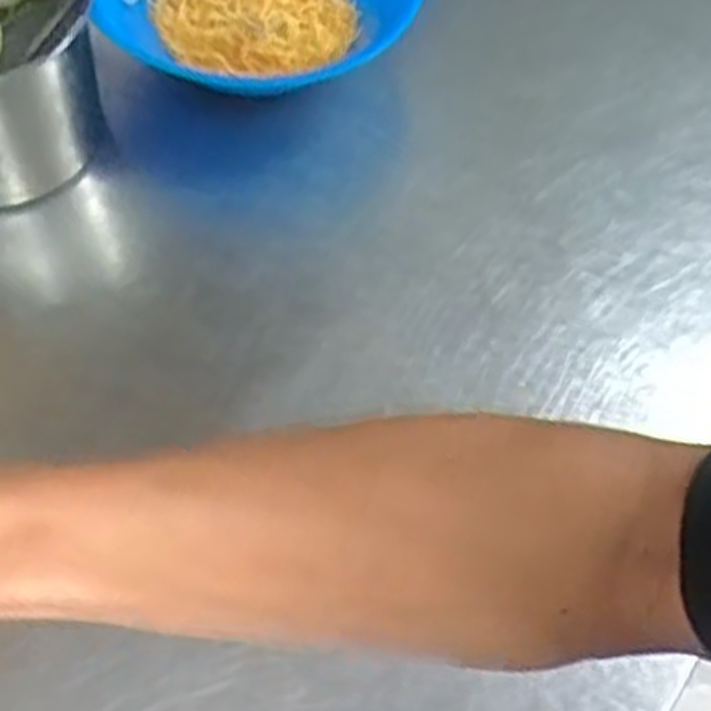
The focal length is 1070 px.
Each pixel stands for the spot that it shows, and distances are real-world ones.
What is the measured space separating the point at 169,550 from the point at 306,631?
52mm

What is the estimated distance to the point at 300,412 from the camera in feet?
2.026

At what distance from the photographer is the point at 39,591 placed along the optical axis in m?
0.301

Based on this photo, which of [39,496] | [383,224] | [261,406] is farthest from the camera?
[383,224]

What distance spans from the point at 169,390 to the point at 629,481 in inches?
13.31

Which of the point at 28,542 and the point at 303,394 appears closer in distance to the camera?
the point at 28,542

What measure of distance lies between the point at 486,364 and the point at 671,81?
0.268 meters

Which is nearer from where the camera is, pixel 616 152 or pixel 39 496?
pixel 39 496

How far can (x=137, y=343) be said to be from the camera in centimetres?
63.1

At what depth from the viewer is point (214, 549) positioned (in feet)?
1.021

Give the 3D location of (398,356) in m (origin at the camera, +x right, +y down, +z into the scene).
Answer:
(0.026, 0.002, 0.642)

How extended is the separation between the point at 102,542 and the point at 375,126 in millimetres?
504

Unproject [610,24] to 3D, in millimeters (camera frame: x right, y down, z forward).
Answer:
(182, -233, 783)

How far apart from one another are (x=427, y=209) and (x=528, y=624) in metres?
0.421

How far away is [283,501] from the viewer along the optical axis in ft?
1.045

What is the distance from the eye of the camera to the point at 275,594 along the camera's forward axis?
320 mm

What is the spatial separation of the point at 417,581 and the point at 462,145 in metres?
0.472

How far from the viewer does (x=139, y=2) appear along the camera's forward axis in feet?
2.432

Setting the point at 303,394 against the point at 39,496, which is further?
the point at 303,394

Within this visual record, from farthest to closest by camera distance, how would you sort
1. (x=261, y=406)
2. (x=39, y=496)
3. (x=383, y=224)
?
1. (x=383, y=224)
2. (x=261, y=406)
3. (x=39, y=496)

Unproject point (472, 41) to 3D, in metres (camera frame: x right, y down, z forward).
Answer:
(0.087, -0.232, 0.819)

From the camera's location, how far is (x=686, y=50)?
0.760 metres

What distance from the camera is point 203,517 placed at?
0.309 m
